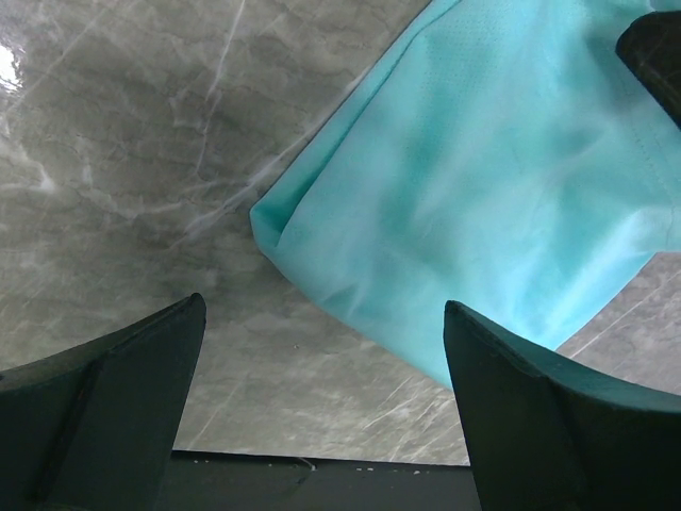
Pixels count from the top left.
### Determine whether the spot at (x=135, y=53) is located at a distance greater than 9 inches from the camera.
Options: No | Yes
No

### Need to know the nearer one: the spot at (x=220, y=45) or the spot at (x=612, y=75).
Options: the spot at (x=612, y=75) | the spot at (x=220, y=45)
the spot at (x=220, y=45)

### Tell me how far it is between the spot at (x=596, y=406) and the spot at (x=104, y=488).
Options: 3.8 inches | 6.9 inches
3.8 inches

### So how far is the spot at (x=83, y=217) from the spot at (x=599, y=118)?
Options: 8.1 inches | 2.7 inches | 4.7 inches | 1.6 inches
8.1 inches

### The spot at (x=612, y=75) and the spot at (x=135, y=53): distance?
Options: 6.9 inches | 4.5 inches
6.9 inches

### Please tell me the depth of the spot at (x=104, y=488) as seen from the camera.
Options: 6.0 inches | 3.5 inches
3.5 inches

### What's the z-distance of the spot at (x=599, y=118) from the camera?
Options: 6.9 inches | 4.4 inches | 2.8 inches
6.9 inches

